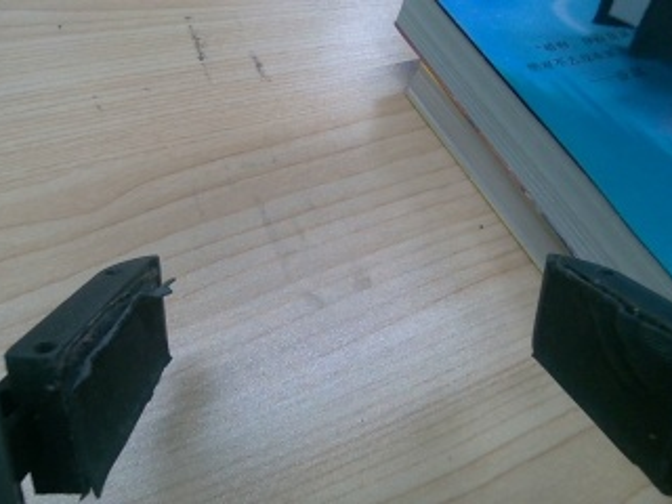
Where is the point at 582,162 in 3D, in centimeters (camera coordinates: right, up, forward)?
(6.7, 2.4, 12.9)

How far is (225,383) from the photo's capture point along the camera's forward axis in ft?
0.398

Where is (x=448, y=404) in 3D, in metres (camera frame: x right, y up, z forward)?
(0.031, -0.042, 0.129)

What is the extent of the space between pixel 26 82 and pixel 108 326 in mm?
140

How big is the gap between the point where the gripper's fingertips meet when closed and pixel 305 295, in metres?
0.026

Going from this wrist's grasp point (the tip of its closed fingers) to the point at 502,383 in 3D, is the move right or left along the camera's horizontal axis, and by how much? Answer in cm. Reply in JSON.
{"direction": "right", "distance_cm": 4.7}

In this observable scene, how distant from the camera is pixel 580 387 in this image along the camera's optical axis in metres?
0.086

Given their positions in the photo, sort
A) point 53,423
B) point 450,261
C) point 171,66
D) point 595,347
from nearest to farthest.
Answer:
1. point 53,423
2. point 595,347
3. point 450,261
4. point 171,66

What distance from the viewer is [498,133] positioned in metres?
0.150

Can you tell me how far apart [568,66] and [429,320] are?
0.093 metres

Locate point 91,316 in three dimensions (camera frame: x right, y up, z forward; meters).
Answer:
(-0.038, -0.010, 0.067)

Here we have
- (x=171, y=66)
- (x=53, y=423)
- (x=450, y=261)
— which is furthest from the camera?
(x=171, y=66)

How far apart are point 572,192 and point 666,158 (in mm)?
30

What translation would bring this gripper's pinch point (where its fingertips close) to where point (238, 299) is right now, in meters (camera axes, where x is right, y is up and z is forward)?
(-0.030, -0.006, 0.019)

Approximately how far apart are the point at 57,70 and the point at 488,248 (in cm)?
17.1

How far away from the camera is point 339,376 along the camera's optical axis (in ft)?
0.418

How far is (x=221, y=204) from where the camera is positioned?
0.148 metres

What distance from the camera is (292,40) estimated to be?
193 millimetres

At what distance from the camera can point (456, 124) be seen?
6.57 inches

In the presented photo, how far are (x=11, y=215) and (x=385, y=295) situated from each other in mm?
118

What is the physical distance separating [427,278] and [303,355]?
0.155 feet

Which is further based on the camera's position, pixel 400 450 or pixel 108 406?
pixel 400 450

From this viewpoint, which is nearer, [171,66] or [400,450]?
[400,450]

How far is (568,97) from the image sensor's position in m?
0.142

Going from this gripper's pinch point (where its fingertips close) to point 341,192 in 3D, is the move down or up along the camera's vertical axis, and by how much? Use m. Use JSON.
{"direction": "up", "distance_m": 0.028}

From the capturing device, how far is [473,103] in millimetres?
155

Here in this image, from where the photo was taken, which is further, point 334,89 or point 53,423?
point 334,89
